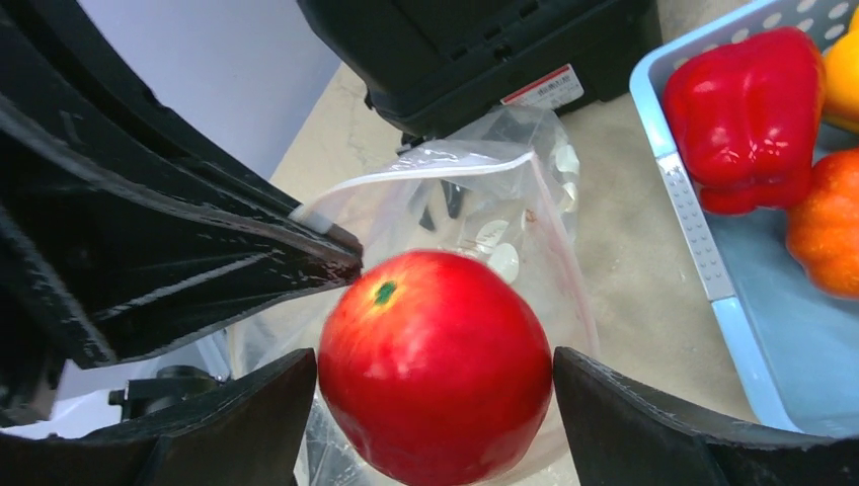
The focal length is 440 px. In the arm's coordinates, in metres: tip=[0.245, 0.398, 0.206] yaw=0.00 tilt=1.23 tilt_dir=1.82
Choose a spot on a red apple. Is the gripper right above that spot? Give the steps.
Red apple: at (437, 354)
Going straight down, the gripper lands at: (430, 356)
Offset right in the image ≈ 0.019 m
Offset up in the image ≈ -0.005 m
Image right, in the arm's axes = (cos(yaw), sin(yaw)) = (cos(0.00), sin(0.00)) = (1.000, 0.000)
Image up, in the arm's axes = (-sin(yaw), cos(yaw)) = (0.000, 1.000)
Move = offset right × image right + offset up × image up = 0.019 × (1.000, 0.000) + (-0.005) × (0.000, 1.000) = (0.019, -0.005) m
New position = tip + move = (0.245, 0.398) + (0.019, -0.005) = (0.264, 0.393) m
Length of the move = √(0.019² + (-0.005)²) = 0.01965 m
Lined up (within 0.02 m)? 0.01965 < 0.02, so yes
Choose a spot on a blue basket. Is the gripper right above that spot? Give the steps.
Blue basket: at (788, 326)
Going straight down, the gripper lands at: (430, 356)
Offset right in the image ≈ 0.114 m
Offset up in the image ≈ 0.030 m
Image right, in the arm's axes = (cos(yaw), sin(yaw)) = (cos(0.00), sin(0.00)) = (1.000, 0.000)
Image up, in the arm's axes = (-sin(yaw), cos(yaw)) = (0.000, 1.000)
Move = offset right × image right + offset up × image up = 0.114 × (1.000, 0.000) + 0.030 × (0.000, 1.000) = (0.114, 0.030) m
New position = tip + move = (0.245, 0.398) + (0.114, 0.030) = (0.359, 0.428) m
Length of the move = √(0.114² + 0.030²) = 0.118 m
Lined up (within 0.02 m)? 0.118 ≥ 0.02, so no
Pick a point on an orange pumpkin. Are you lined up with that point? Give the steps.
Orange pumpkin: at (825, 217)
Going straight down, the gripper lands at: (430, 356)
Offset right in the image ≈ 0.136 m
Offset up in the image ≈ 0.068 m
Image right, in the arm's axes = (cos(yaw), sin(yaw)) = (cos(0.00), sin(0.00)) = (1.000, 0.000)
Image up, in the arm's axes = (-sin(yaw), cos(yaw)) = (0.000, 1.000)
Move = offset right × image right + offset up × image up = 0.136 × (1.000, 0.000) + 0.068 × (0.000, 1.000) = (0.136, 0.068) m
New position = tip + move = (0.245, 0.398) + (0.136, 0.068) = (0.381, 0.466) m
Length of the move = √(0.136² + 0.068²) = 0.152 m
Lined up (within 0.02 m)? 0.152 ≥ 0.02, so no
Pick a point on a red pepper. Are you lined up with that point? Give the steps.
Red pepper: at (744, 96)
Going straight down, the gripper lands at: (430, 356)
Offset right in the image ≈ 0.117 m
Offset up in the image ≈ 0.121 m
Image right, in the arm's axes = (cos(yaw), sin(yaw)) = (cos(0.00), sin(0.00)) = (1.000, 0.000)
Image up, in the arm's axes = (-sin(yaw), cos(yaw)) = (0.000, 1.000)
Move = offset right × image right + offset up × image up = 0.117 × (1.000, 0.000) + 0.121 × (0.000, 1.000) = (0.117, 0.121) m
New position = tip + move = (0.245, 0.398) + (0.117, 0.121) = (0.362, 0.519) m
Length of the move = √(0.117² + 0.121²) = 0.168 m
Lined up (within 0.02 m)? 0.168 ≥ 0.02, so no
